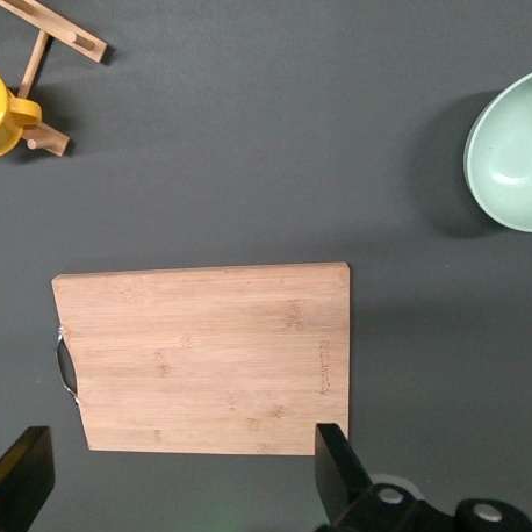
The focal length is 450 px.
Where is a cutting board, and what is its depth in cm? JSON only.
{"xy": [216, 359], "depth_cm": 51.8}
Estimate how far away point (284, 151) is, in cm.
44.7
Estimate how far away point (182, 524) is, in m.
0.622
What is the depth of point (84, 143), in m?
0.473
